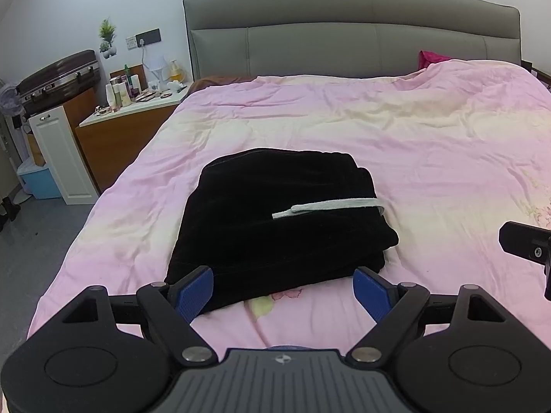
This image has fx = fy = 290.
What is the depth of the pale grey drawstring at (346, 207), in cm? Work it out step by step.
Real size ≈ 14.0 cm
Endpoints: (288, 209), (383, 207)
Apparent size = √((383 - 288)² + (209 - 207)²) = 95 px
Depth = focal length · real size / apparent size = 290 · 14.0 / 95 = 42.7 cm
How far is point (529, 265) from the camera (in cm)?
33.9
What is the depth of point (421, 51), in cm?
112.6
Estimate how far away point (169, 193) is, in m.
0.553
